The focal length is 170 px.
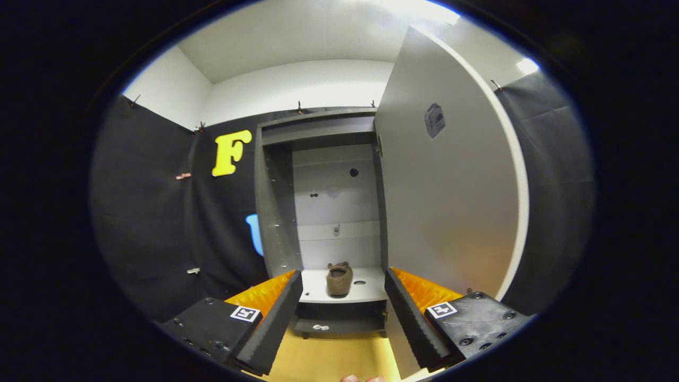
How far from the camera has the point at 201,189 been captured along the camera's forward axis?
769 mm

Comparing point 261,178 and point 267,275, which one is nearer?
point 261,178

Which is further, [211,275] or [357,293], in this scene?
[211,275]

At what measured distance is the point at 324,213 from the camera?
2.340 ft

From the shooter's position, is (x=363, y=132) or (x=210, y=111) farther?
(x=210, y=111)

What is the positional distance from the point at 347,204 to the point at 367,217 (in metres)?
0.10

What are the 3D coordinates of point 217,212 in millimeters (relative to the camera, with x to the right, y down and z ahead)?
(-722, 95, 800)

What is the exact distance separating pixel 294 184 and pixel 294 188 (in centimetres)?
2.1

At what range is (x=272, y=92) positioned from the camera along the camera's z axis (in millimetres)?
905

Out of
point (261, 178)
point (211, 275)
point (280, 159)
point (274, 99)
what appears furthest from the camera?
point (274, 99)

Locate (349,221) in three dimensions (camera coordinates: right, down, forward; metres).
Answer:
(0.025, 0.111, 0.709)

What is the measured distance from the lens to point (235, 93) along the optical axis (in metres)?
0.86

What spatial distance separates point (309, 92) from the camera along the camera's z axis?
3.082ft

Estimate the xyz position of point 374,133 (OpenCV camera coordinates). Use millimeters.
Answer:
(89, -217, 474)

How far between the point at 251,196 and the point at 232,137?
0.43 m

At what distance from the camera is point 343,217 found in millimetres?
710

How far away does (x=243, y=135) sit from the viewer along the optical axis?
81.8 centimetres

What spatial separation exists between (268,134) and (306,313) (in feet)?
2.60

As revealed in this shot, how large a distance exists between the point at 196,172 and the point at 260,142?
29.43 inches

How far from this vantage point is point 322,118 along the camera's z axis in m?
0.45

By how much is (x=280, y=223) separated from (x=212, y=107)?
46.80 inches

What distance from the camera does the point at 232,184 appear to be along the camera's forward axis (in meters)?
0.81

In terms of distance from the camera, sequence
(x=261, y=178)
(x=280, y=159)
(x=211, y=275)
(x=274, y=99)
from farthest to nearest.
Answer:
(x=274, y=99), (x=211, y=275), (x=280, y=159), (x=261, y=178)
